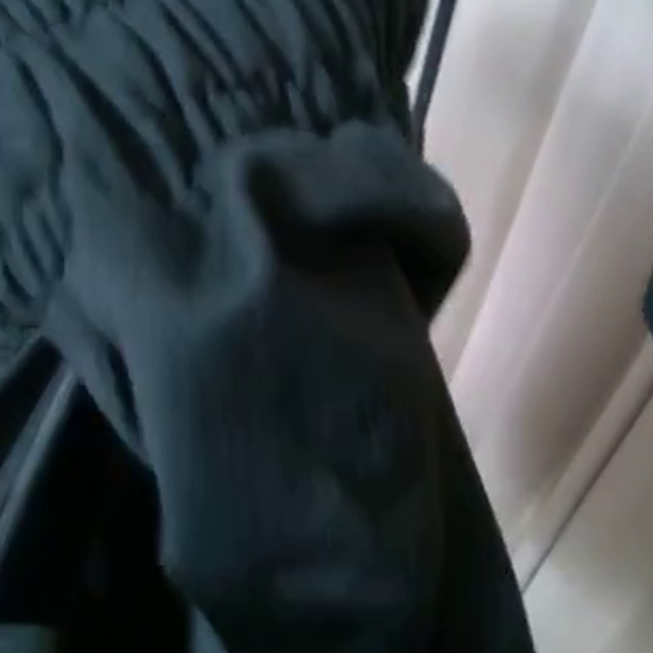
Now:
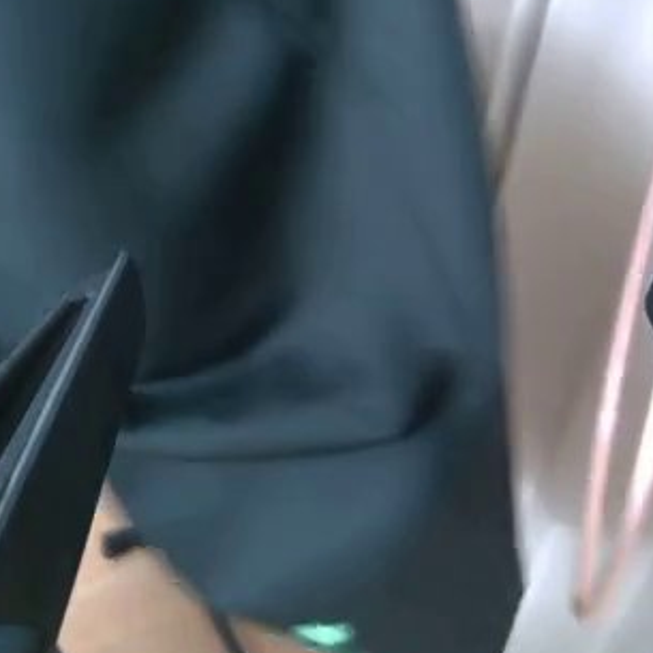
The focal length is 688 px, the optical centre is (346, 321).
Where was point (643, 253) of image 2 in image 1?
out of view
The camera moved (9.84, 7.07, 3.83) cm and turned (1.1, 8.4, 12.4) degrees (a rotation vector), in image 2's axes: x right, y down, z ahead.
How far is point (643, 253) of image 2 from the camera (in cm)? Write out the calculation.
Match in image 1: out of view, so can't triangulate
Estimated depth ≈ 71.2 cm
